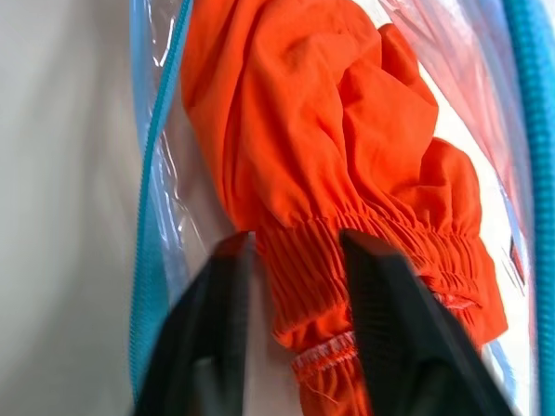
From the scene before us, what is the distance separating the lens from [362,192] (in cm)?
12.4

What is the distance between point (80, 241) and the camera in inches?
3.97

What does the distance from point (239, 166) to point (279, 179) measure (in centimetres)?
1.3

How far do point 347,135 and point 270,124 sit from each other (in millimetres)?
30

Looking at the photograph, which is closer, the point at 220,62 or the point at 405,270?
the point at 405,270

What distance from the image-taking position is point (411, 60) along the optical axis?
165 mm

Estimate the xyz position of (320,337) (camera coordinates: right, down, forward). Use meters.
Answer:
(0.011, 0.034, 0.096)

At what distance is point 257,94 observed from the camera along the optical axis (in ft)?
0.371

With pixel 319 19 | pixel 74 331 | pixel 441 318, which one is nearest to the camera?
pixel 441 318

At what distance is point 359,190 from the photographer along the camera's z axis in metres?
0.124

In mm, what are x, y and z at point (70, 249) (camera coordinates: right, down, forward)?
(-57, 11, 99)

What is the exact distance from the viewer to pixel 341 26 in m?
0.142

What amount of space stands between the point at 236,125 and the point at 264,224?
0.102 ft

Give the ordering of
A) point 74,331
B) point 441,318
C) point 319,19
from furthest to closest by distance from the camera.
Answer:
1. point 319,19
2. point 74,331
3. point 441,318

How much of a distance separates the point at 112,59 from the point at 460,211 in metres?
0.134

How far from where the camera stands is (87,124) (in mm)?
114

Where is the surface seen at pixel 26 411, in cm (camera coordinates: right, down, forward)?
(-5.6, 4.6, 8.0)

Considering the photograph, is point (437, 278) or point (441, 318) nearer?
point (441, 318)

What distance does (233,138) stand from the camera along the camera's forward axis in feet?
0.364

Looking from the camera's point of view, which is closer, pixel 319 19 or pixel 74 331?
pixel 74 331

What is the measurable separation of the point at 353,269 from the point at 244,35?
0.263 ft

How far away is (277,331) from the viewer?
10.0 centimetres

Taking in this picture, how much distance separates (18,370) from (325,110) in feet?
0.356
